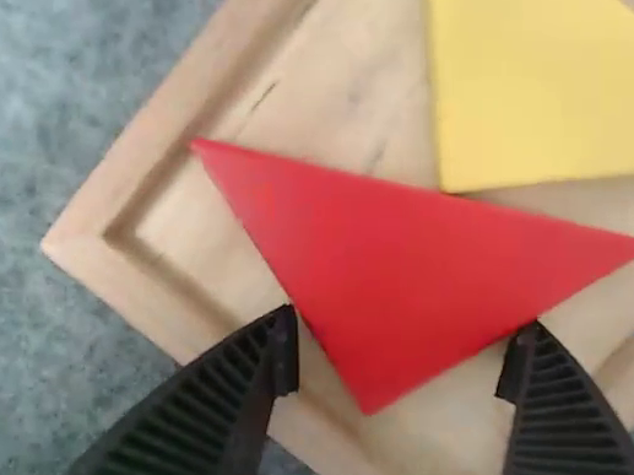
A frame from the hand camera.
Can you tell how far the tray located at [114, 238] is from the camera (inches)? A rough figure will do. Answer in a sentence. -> The range from the camera to the tray located at [114, 238] is 5 in.
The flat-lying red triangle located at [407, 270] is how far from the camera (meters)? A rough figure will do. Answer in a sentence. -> Seen from the camera, the flat-lying red triangle located at [407, 270] lies at a depth of 0.11 m.
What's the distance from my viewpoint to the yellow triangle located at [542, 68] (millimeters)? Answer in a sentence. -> The depth of the yellow triangle located at [542, 68] is 109 mm.
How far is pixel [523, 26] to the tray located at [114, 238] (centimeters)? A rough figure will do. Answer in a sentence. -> The distance of pixel [523, 26] from the tray located at [114, 238] is about 10 cm.
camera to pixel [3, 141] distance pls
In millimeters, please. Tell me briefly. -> Measured from the camera, pixel [3, 141] is 124 mm away.
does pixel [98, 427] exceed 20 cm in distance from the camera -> No
